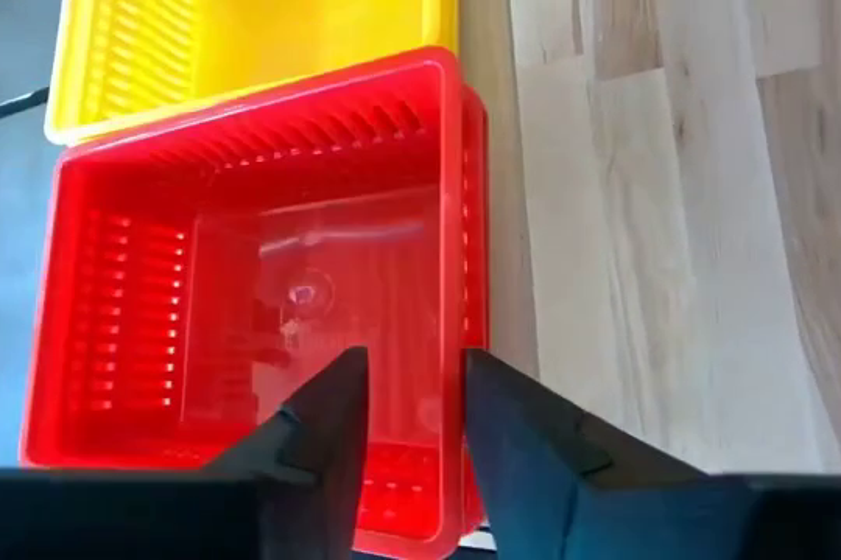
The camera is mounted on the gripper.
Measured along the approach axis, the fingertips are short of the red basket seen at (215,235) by 13.5 cm.
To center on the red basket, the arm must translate left.
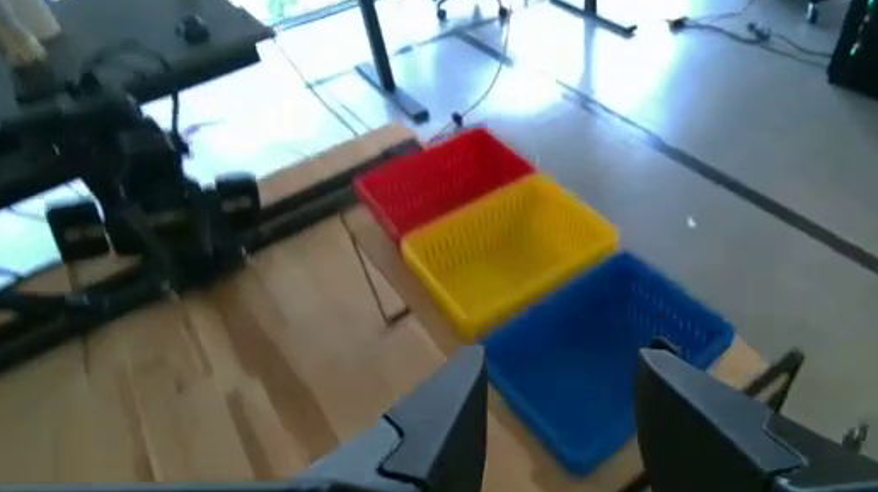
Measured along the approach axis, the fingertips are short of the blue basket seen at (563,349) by 31.1 cm.
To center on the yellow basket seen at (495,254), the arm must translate left.
